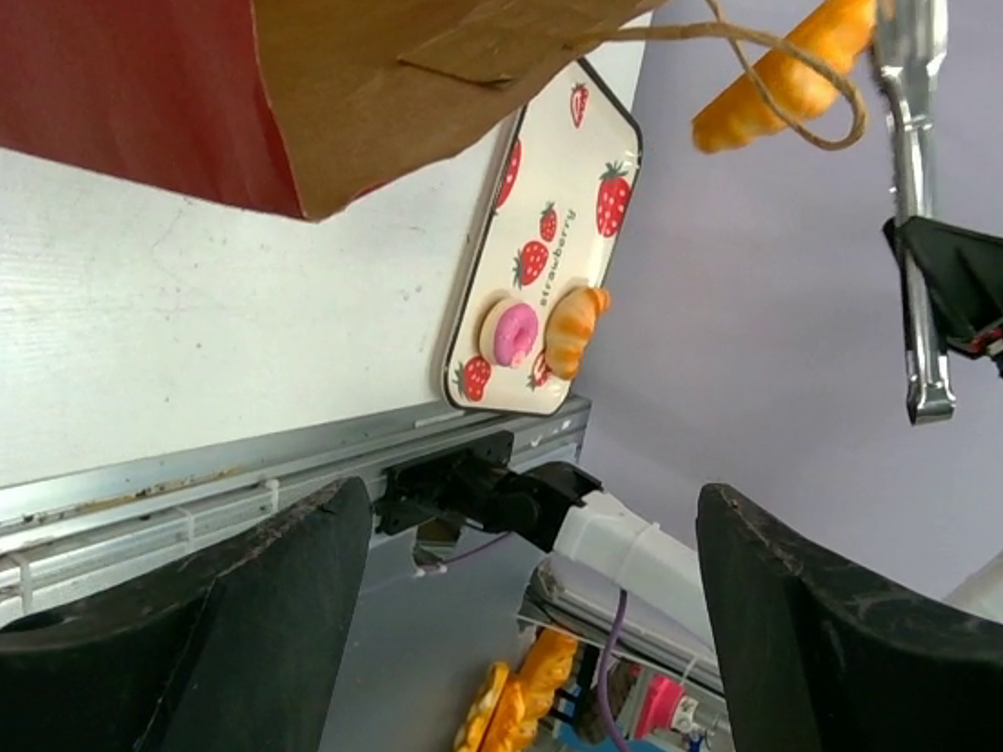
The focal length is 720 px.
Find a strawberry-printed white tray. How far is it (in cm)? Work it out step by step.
Pixel: (571, 164)
Endpoints: (493, 409), (598, 78)
Size in the image = sqrt((598 - 493)^2 + (409 - 78)^2) = 347 px
Actual size: about 35.7 cm
Depth = focal length * actual size / size in the image = 720 * 35.7 / 347 = 74.1 cm
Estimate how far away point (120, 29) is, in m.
0.147
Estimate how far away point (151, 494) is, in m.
0.453
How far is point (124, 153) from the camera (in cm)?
17.0
